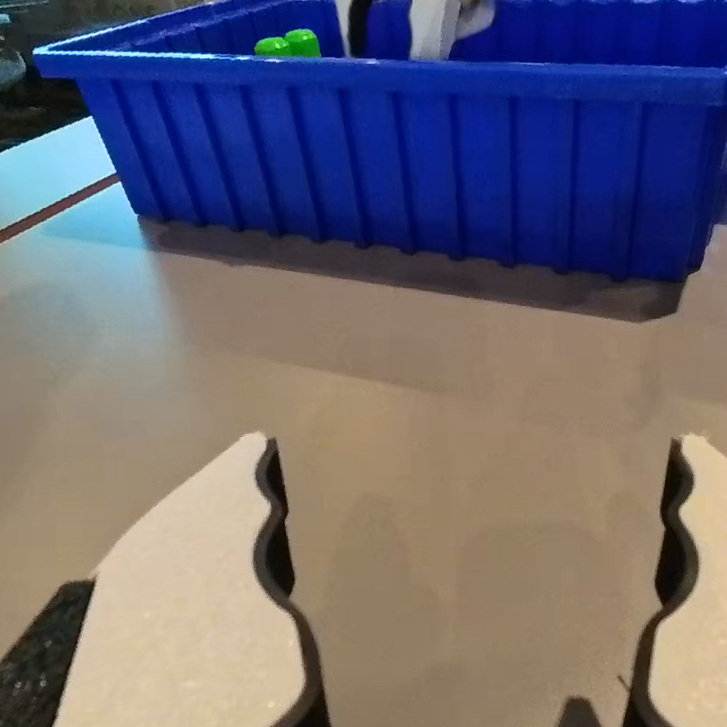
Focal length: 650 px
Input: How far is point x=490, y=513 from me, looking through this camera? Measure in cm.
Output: 22.2 cm
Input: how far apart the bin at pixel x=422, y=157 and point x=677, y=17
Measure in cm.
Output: 25.9 cm
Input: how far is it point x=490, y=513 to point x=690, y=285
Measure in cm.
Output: 19.7 cm
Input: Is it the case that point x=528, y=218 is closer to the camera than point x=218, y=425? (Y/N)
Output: N
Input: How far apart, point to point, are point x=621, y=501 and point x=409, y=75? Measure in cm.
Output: 23.2 cm
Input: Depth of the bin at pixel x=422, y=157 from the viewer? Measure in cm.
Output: 37.6 cm
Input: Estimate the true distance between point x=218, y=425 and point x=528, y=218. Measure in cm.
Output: 19.6 cm
